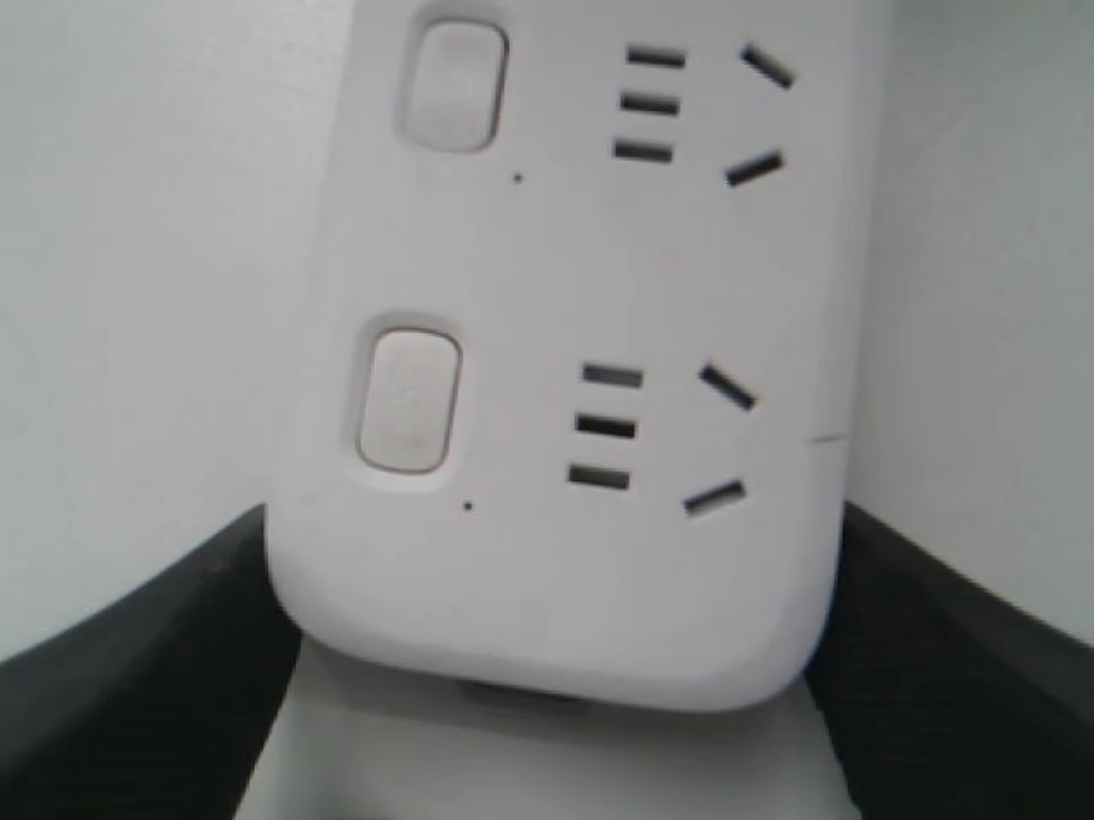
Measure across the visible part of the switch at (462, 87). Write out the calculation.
Actual size: about 1.1 cm
Endpoints: (414, 80), (500, 93)
Apparent size = sqrt((500 - 414)^2 + (93 - 80)^2) = 87 px
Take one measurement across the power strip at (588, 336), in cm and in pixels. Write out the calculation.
Actual size: about 6.5 cm
Endpoints: (309, 310), (854, 362)
Apparent size = sqrt((854 - 309)^2 + (362 - 310)^2) = 547 px
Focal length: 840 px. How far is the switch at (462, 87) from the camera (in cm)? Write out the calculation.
Distance = focal length * actual size / apparent size = 840 * 1.1 / 87 = 10.6 cm
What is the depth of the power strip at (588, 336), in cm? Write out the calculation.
Distance = focal length * actual size / apparent size = 840 * 6.5 / 547 = 10.0 cm
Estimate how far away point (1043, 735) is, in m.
0.072
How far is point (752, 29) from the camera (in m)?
0.107
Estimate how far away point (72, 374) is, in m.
0.134
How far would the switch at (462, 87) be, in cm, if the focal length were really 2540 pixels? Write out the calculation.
Distance = focal length * actual size / apparent size = 2540 * 1.1 / 87 = 32.1 cm
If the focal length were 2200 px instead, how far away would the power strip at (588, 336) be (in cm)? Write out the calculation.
Distance = focal length * actual size / apparent size = 2200 * 6.5 / 547 = 26.1 cm
